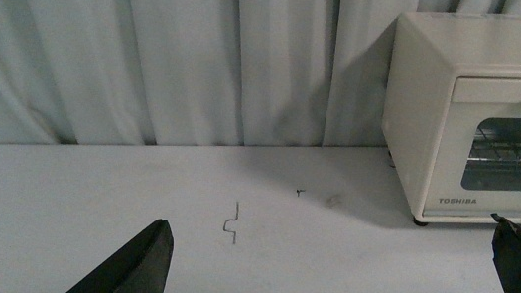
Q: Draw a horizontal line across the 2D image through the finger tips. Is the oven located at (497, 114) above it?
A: yes
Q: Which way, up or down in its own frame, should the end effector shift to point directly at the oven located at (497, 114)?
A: down
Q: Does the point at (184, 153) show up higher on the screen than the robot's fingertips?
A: yes
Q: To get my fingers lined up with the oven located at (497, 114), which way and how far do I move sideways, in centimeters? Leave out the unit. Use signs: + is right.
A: 18.3
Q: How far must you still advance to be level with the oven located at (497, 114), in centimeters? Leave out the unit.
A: 24.6
